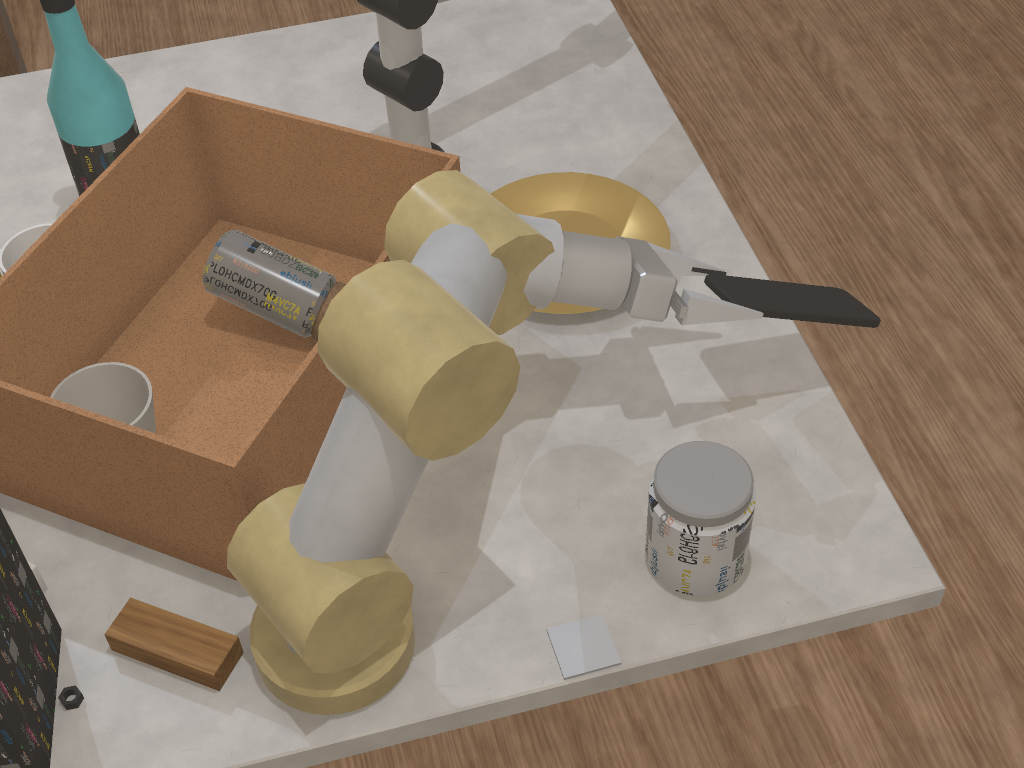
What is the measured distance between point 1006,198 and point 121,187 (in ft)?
6.989

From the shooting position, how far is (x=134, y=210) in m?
1.352

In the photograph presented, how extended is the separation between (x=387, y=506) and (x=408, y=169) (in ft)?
1.425

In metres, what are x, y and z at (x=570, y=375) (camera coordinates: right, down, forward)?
(0.056, -0.008, 1.337)

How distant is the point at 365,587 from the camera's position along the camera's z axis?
1.019 meters

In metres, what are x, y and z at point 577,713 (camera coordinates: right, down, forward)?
(0.101, 0.507, 2.146)

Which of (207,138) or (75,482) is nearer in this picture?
(75,482)

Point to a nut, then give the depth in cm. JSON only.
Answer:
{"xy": [68, 693], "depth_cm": 111.8}

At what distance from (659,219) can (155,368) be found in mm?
534

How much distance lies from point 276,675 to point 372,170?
509 millimetres

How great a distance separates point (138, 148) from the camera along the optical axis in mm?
1330

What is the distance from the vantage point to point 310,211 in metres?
1.432

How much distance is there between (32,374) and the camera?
127.6cm

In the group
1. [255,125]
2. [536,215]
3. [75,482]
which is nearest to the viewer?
[75,482]

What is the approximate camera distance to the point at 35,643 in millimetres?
1083

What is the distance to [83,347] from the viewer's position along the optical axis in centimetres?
133.8

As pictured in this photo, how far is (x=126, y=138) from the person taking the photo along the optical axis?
137.4 centimetres

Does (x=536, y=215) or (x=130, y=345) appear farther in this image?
(x=536, y=215)

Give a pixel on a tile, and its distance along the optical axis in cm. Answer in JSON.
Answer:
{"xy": [583, 646], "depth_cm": 113.2}
